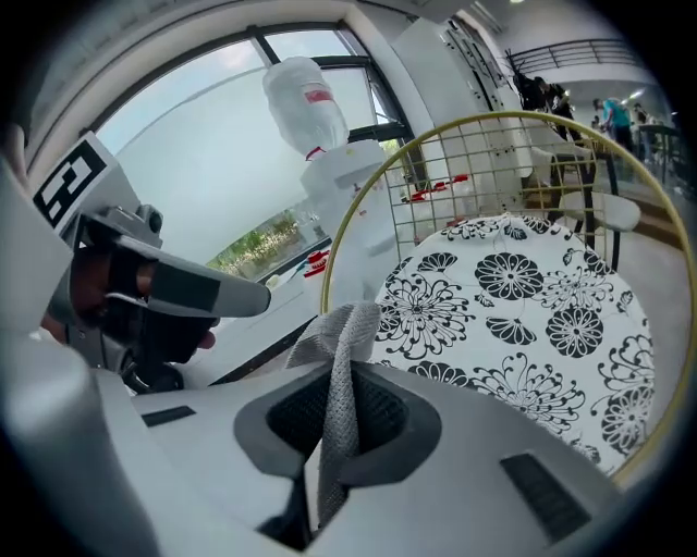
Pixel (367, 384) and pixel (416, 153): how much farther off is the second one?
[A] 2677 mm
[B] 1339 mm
[B] 1339 mm
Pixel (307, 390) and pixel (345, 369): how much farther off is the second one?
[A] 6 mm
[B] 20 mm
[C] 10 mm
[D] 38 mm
[B] 20 mm
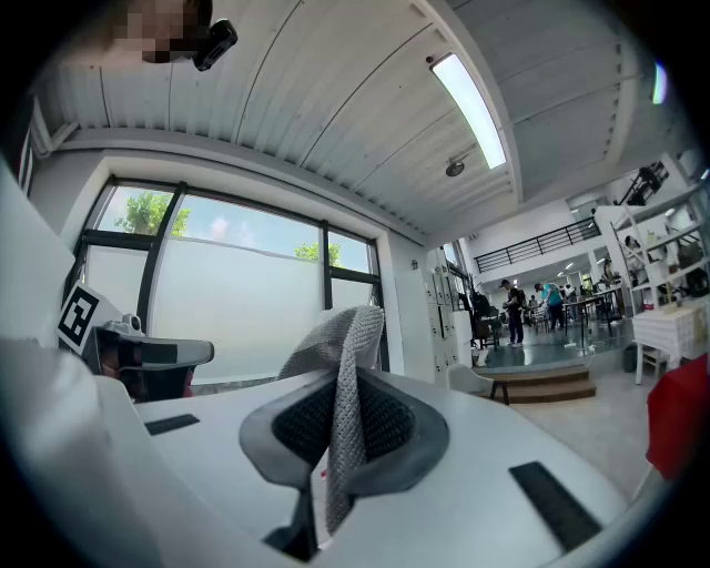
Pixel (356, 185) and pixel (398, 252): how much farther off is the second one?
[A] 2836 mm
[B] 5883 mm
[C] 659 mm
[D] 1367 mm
[C] 659 mm
